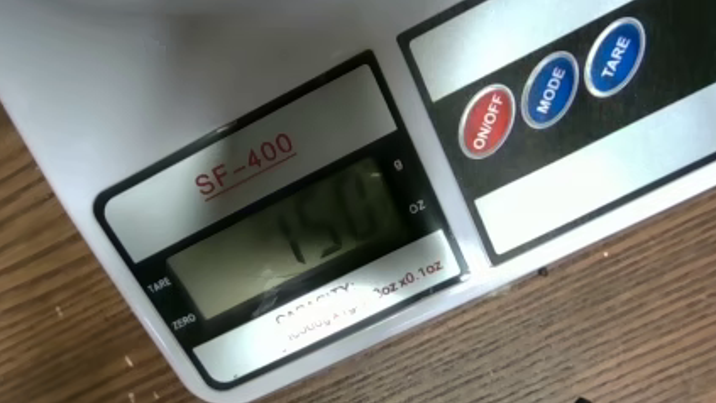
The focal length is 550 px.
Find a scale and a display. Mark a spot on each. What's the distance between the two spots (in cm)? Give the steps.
Scale: pixel (341, 126), depth ≈ 11.5 cm
Display: pixel (337, 215), depth ≈ 12.2 cm
Offset across the image ≈ 1.8 cm
Depth offset = 12.2 - 11.5 = 0.7 cm
Distance = sqrt(offset across the image^2 + depth offset^2) = sqrt(1.8^2 + 0.7^2) = 1.9 cm
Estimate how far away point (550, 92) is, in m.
0.11
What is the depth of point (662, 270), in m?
0.14
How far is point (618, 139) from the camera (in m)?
0.12
